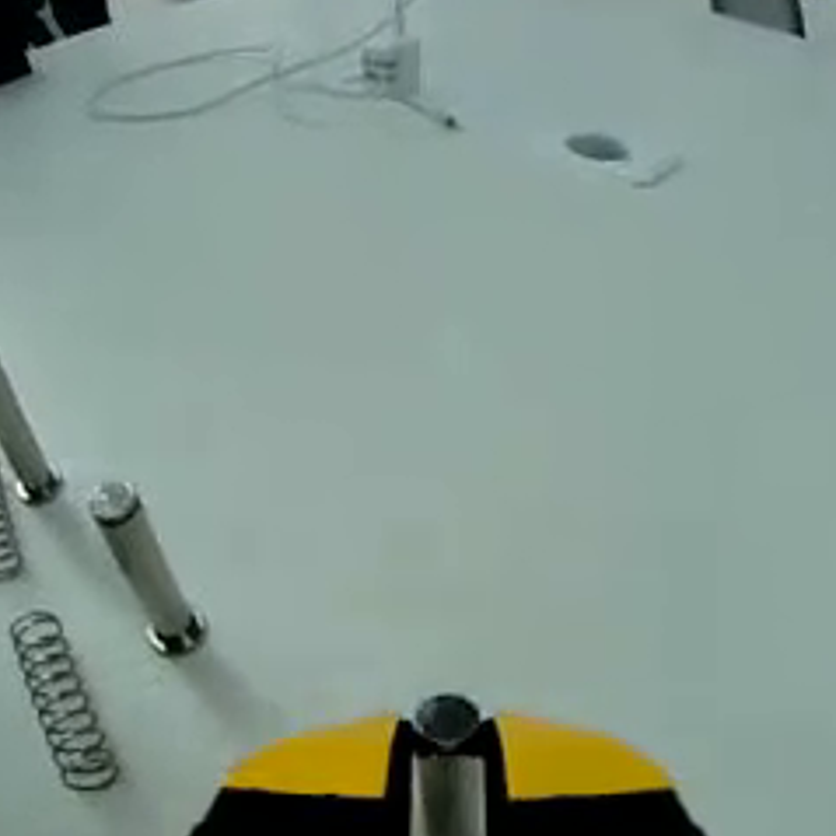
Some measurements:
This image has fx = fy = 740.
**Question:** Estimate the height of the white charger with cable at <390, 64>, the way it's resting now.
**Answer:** 3.7 cm

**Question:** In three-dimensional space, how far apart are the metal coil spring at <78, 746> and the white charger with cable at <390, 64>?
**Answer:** 45.7 cm

